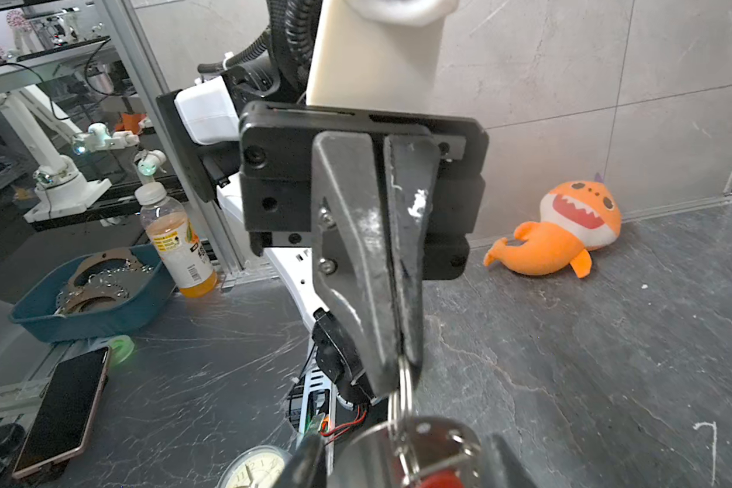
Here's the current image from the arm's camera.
Compute the distance between the fingertips and the small clock.
A. 39.6 cm
B. 19.2 cm
=> A
